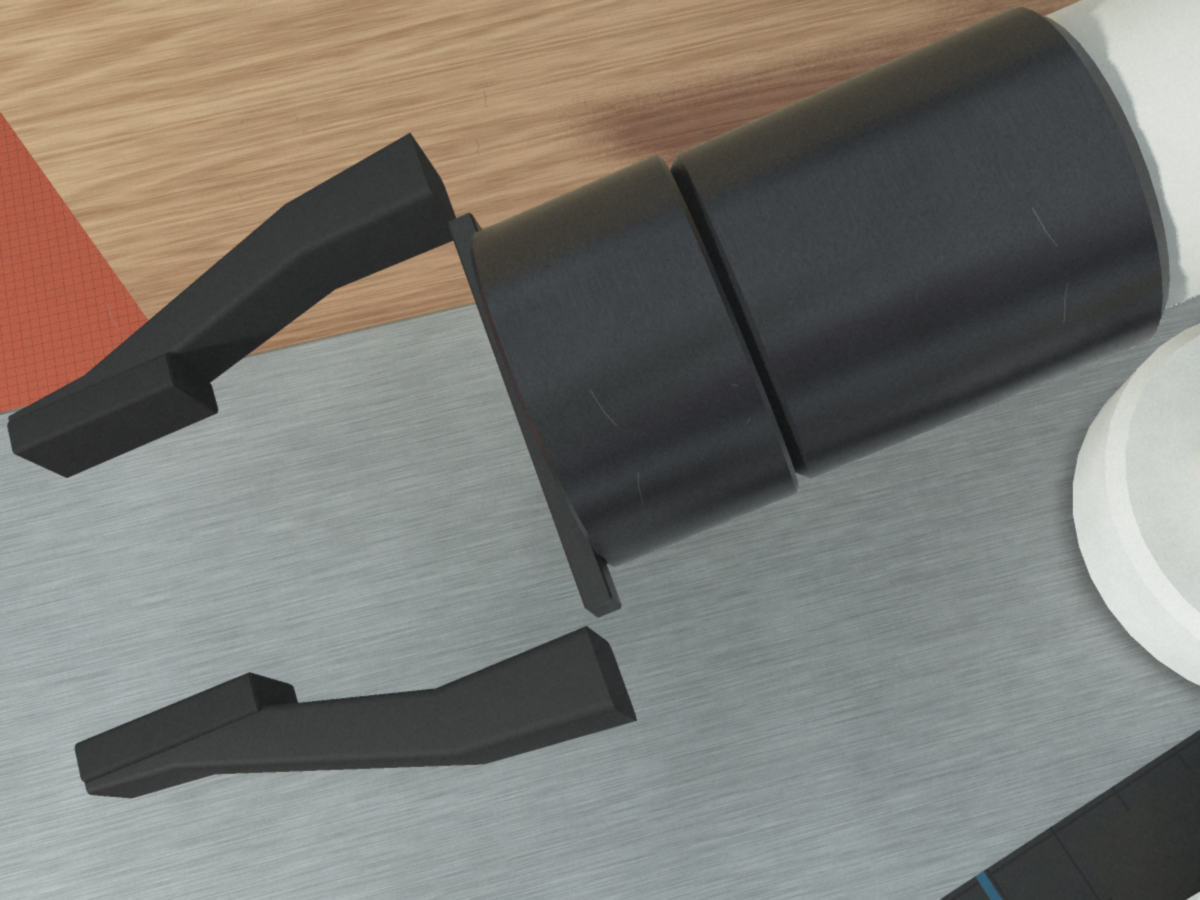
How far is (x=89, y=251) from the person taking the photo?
116.4 centimetres

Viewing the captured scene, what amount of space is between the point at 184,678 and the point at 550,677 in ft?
0.546

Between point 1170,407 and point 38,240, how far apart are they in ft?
3.397

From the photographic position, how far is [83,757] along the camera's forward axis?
0.274m

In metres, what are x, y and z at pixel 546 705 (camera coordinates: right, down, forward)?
(-0.010, 0.048, 0.256)

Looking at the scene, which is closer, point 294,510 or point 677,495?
point 677,495

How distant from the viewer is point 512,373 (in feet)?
0.818

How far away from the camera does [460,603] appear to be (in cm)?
39.0

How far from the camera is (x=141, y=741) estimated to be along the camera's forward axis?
10.73 inches

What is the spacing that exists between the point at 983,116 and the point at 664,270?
64mm

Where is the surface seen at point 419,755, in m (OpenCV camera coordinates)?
(-0.035, 0.059, 0.260)

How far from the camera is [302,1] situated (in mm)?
577

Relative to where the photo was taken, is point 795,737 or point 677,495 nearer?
point 677,495

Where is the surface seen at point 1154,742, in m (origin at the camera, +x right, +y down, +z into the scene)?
(0.155, 0.082, 0.377)

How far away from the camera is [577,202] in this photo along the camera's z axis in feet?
0.870

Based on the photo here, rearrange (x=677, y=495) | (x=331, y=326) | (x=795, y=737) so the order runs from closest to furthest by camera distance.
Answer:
(x=677, y=495) → (x=795, y=737) → (x=331, y=326)

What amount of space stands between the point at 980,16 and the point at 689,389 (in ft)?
1.816

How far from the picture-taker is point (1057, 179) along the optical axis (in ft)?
0.791

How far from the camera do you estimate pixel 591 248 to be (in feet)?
0.832

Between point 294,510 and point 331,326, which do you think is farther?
point 331,326

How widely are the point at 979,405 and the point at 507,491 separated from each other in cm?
16.9

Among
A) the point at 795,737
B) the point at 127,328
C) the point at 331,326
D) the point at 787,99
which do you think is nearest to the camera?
the point at 795,737

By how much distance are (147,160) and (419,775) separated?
397mm
